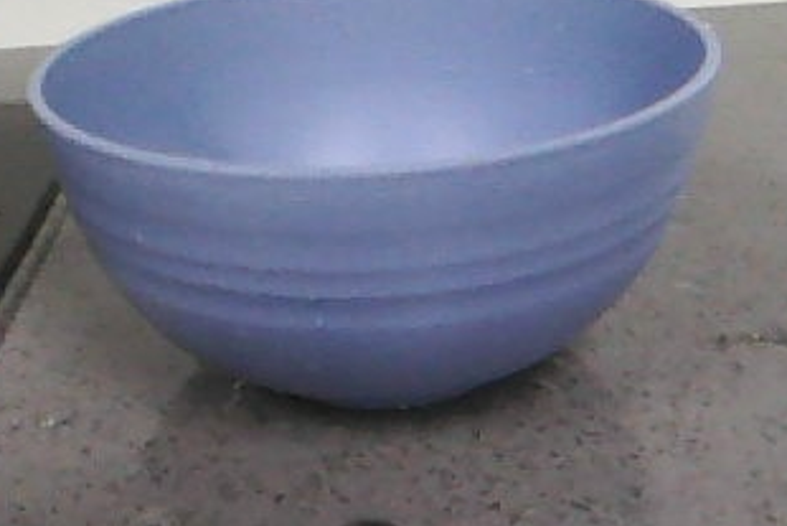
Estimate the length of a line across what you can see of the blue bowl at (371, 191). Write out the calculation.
Physical size ≈ 12.2 cm
Edge pixels: (64, 189), (679, 189)
Apparent size = 679 - 64 = 615 px
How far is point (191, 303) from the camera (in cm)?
23.7
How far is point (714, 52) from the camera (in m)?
0.26
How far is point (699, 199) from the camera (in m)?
0.37
